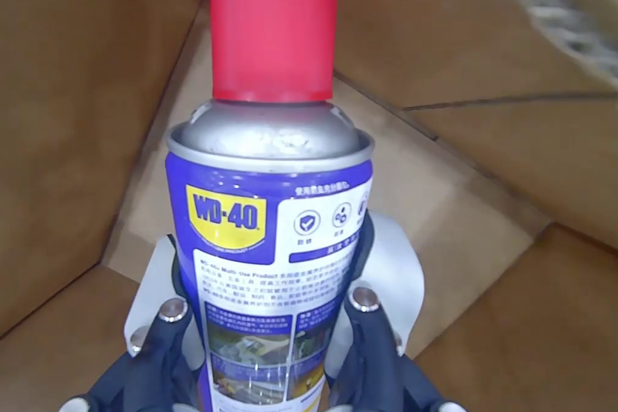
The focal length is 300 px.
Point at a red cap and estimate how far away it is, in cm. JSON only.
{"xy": [272, 18], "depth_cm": 6.3}
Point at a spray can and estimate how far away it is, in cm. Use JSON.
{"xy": [269, 169], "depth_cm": 6.7}
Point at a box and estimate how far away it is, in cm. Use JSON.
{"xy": [47, 54], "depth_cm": 9.8}
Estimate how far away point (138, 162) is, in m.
0.21
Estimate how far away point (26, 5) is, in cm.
8.0
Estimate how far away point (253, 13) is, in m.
0.06
